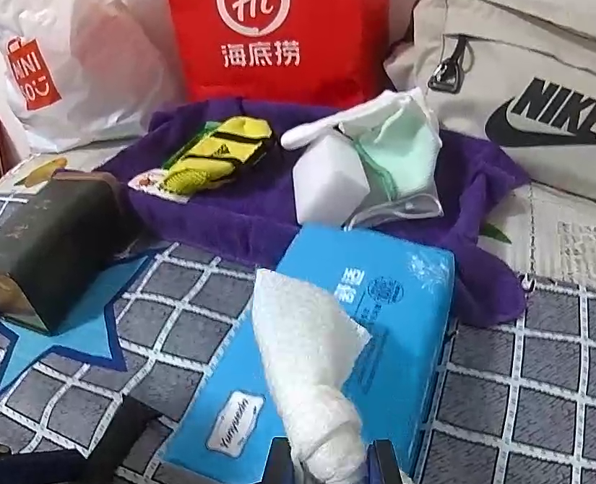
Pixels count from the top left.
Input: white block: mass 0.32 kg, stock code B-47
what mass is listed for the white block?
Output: 0.32 kg
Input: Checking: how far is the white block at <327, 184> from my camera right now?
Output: Depth: 31 centimetres.
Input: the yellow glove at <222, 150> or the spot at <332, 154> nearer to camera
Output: the spot at <332, 154>
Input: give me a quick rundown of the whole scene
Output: A gripper holds a twisted white tissue or cloth over a blue pack on a grey checked cover. Behind it, a purple towel has a yellow and black item, a white block and a pale green and white item on it. A white bag, a red bag and a beige Nike bag stand along the back.
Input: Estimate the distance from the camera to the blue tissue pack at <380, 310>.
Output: 19 centimetres.
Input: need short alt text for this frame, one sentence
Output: A robot gripper holds a white twist of material among assorted items and bags on a patterned cover.
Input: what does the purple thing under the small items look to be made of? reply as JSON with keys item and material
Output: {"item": "purple towel", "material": "soft fabric"}
